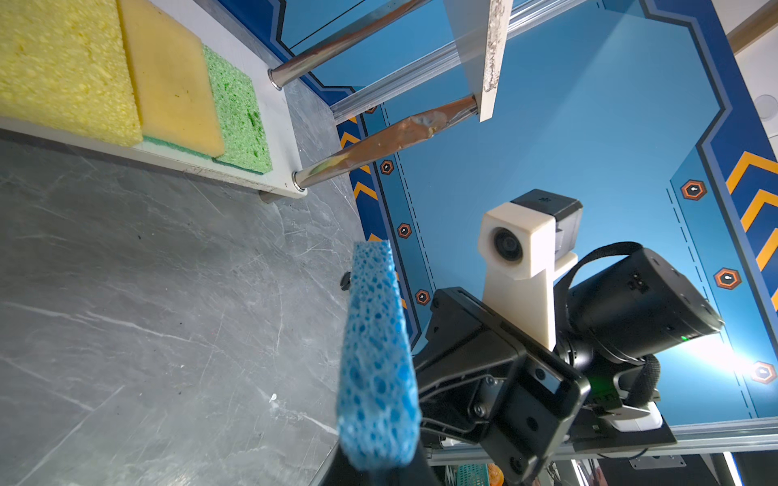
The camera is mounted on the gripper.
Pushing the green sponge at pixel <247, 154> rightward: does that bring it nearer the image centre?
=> yes
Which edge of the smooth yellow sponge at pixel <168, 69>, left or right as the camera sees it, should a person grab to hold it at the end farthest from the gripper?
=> left
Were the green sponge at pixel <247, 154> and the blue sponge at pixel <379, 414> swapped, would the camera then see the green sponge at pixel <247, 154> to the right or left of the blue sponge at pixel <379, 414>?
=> right
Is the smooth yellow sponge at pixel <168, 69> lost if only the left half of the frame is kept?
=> no
